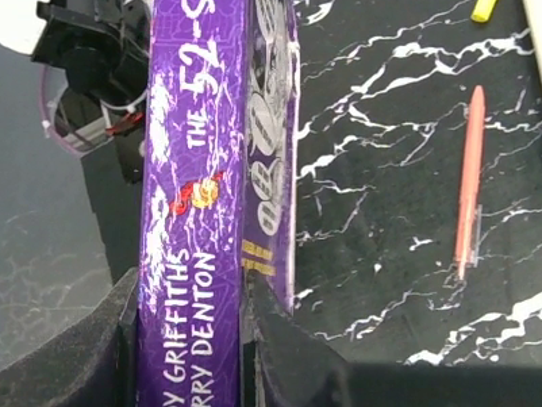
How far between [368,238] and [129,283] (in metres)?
0.341

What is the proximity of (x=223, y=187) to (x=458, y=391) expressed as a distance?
8.6 centimetres

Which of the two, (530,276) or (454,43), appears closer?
(530,276)

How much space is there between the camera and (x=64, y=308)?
527 mm

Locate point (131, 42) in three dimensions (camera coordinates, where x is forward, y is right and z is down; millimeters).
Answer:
(523, -127, -146)

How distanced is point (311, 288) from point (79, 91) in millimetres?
263

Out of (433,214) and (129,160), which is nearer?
(433,214)

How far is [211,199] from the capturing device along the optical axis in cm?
11.6

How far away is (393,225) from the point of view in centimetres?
44.5

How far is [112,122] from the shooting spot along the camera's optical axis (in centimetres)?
56.4

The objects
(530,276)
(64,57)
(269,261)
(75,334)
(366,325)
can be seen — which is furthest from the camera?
(64,57)

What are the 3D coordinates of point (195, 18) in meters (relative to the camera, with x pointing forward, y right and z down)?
(0.122, -0.016, -0.039)

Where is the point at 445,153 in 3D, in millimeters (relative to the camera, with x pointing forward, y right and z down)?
(448, 128, -37)

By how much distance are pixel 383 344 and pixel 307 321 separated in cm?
5.8

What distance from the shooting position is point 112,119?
564mm

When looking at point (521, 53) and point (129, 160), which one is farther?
point (129, 160)

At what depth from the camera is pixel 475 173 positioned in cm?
42.9

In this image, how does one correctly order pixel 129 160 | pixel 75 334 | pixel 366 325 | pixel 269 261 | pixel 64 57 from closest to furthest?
pixel 75 334, pixel 269 261, pixel 366 325, pixel 64 57, pixel 129 160

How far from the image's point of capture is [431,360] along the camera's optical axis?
40.9 cm

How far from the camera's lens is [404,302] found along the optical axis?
1.398 feet

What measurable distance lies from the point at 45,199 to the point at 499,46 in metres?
0.432

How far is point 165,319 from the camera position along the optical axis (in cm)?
11.1

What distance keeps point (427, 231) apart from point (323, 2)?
229mm
